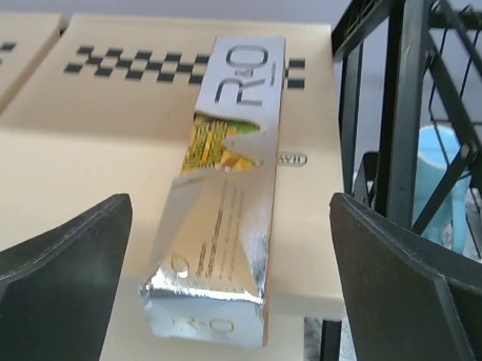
Input: For the gold-white carton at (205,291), what's the left/right correction for the gripper?
Output: Left: 0.8 centimetres
Input: What's the depth to the gold-white carton?
a. 26.7 centimetres
b. 8.1 centimetres
c. 14.7 centimetres
d. 4.5 centimetres
Output: c. 14.7 centimetres
